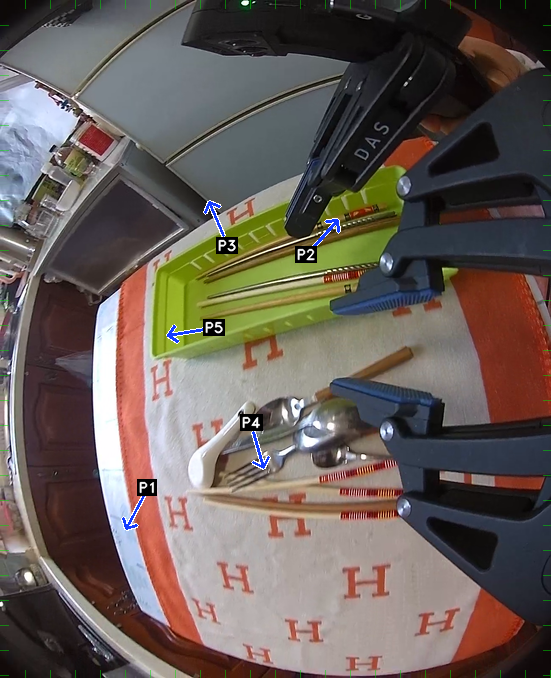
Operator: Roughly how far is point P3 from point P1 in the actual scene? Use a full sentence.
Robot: Taking depth into account, point P3 and point P1 are 826 millimeters apart.
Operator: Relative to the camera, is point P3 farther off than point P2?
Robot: Yep.
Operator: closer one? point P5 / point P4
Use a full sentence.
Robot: Weighing point P5 against point P4 for camera distance, the nearer is point P4.
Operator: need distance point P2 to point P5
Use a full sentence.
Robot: Point P2 and point P5 sit about 224 millimeters from each other.
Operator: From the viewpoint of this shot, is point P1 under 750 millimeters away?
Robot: Yep.
